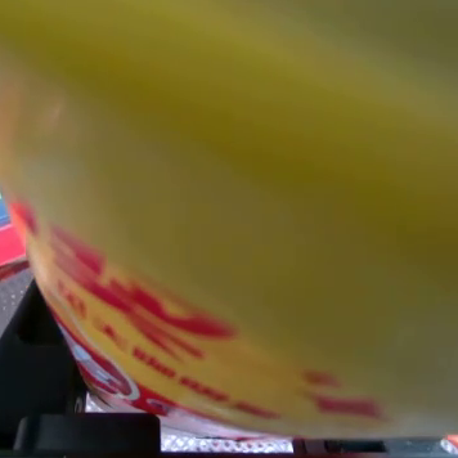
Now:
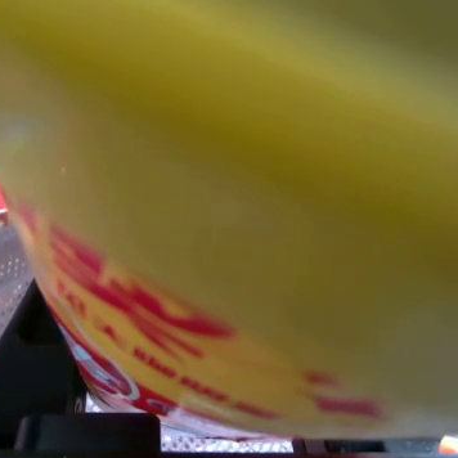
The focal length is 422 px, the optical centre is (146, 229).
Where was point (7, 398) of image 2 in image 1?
on the gripper
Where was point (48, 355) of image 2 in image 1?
on the gripper
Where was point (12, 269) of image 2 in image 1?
hidden
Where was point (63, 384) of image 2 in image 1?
on the gripper
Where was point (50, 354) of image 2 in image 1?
on the gripper
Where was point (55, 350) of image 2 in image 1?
on the gripper
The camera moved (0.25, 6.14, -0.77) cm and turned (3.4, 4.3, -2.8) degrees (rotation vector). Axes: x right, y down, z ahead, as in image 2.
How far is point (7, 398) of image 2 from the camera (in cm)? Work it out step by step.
In image 1: it moves with the camera, so can't triangulate
Depth by eye ≈ 7.5 cm
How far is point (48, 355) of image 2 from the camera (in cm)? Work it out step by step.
In image 1: it moves with the camera, so can't triangulate
Depth by eye ≈ 8.1 cm
